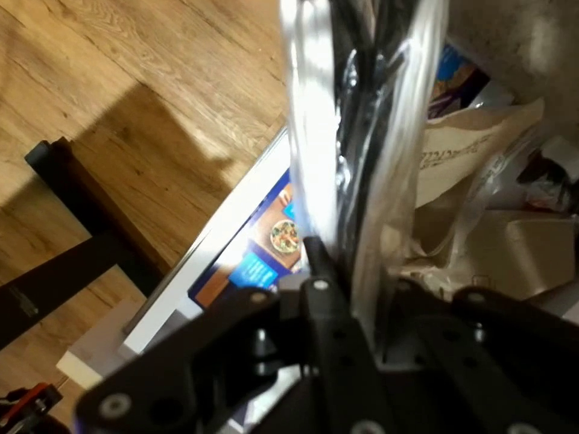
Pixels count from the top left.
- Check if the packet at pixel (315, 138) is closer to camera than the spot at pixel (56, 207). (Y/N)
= Y
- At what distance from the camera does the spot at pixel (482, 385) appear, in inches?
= 3.3
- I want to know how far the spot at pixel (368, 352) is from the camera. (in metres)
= 0.093
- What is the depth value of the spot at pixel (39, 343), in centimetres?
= 123.9
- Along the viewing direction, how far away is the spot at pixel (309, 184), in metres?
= 0.161
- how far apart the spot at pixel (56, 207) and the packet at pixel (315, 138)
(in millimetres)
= 1189
